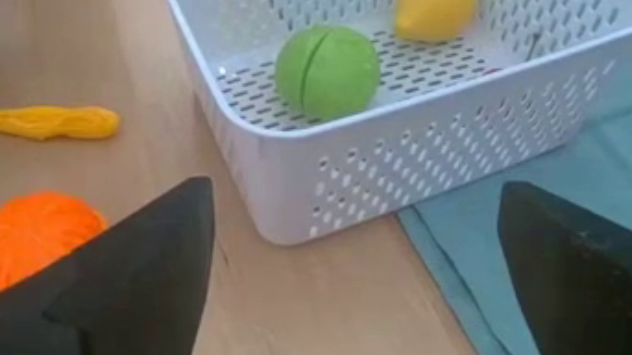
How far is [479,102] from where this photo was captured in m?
0.227

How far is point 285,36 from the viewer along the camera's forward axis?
0.344m

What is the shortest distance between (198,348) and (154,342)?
0.562 feet

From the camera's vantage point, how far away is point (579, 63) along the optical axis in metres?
0.237

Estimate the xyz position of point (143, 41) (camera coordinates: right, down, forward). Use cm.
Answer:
(-10.3, -8.1, 35.1)

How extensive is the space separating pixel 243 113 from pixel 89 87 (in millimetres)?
89

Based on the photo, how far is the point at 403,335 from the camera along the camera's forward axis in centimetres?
24.8

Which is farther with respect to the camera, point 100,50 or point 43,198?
point 100,50

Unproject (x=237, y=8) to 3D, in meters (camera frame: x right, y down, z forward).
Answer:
(-0.043, -0.092, 0.318)

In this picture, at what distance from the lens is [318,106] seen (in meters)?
0.292

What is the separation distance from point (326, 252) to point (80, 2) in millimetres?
235

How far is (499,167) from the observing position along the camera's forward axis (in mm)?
286

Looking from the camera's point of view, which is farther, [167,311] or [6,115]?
[6,115]

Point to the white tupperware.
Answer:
(409, 89)

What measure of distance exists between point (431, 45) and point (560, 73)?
124mm

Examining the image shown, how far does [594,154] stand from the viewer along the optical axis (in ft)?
0.993

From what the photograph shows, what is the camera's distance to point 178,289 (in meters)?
0.087

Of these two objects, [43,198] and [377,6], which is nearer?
[43,198]
